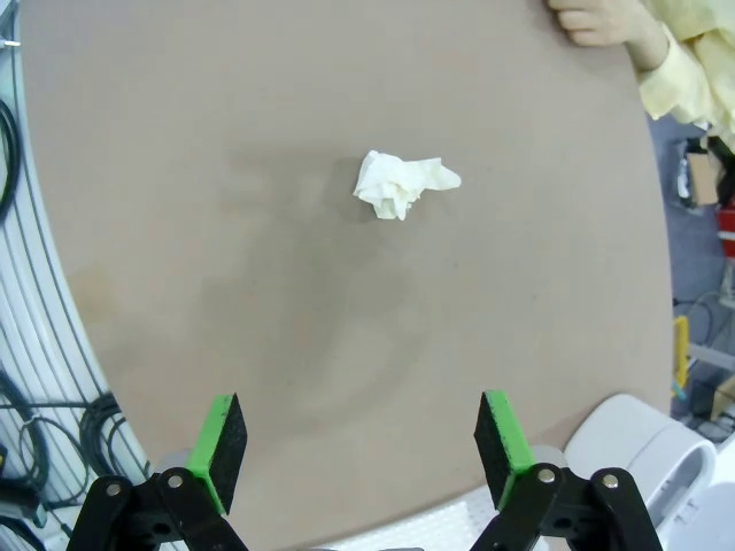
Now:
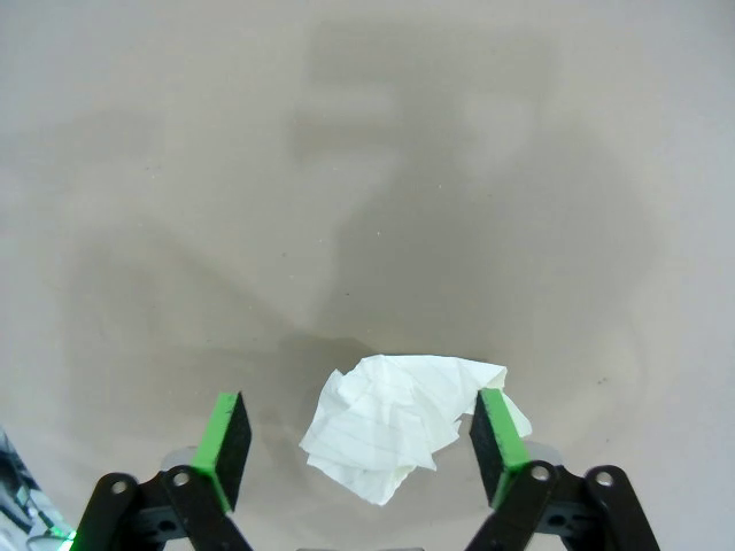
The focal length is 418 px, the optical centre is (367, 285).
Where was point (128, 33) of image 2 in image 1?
[246, 34]
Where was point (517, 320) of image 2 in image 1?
[438, 141]
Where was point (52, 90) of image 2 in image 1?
[195, 59]
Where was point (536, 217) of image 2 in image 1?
[434, 97]
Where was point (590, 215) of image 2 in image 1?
[456, 94]
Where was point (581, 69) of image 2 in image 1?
[439, 40]
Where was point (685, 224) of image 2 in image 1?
[501, 93]
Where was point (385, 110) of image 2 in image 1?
[368, 63]
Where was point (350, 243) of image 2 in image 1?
[362, 115]
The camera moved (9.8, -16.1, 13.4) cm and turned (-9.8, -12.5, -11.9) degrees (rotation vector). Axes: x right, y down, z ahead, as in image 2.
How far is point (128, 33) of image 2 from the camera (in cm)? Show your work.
In image 1: (246, 34)
Lens distortion: too large to triangulate
Depth by eye ≈ 11.5 cm
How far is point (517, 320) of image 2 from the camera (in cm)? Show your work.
In image 1: (438, 141)
Lens distortion: too large to triangulate
Depth by eye ≈ 14.5 cm
